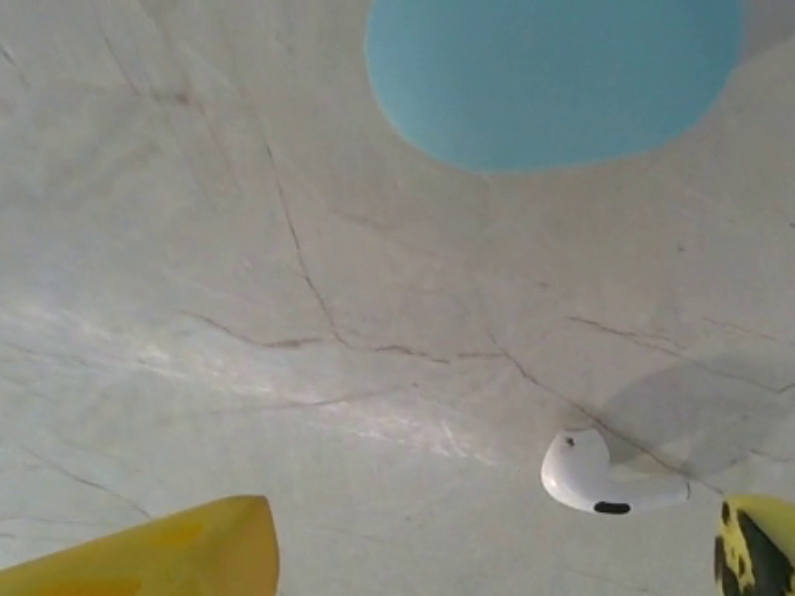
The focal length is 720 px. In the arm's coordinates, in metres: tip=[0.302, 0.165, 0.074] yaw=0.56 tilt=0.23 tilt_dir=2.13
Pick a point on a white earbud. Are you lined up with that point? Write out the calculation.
White earbud: pixel (577, 471)
Going straight down, the gripper lands at: (492, 362)
Gap right in the picture: about 0.017 m
Gap up in the picture: about -0.021 m
Picture right, in the arm's axes = (cos(yaw), sin(yaw)) = (cos(0.56), sin(0.56)) = (0.847, 0.531)
Picture up, in the arm's axes = (-sin(yaw), cos(yaw)) = (-0.531, 0.847)
Move = gap right * picture right + gap up * picture up = 0.017 * (0.847, 0.531) + (-0.021) * (-0.531, 0.847) = (0.026, -0.009) m
Target = tip + move = (0.302, 0.165) + (0.026, -0.009) = (0.328, 0.156) m
Distance to move = sqrt(0.026^2 + (-0.009)^2) = 0.028 m
Lined up (within 0.02 m)? 0.028 >= 0.02, so no
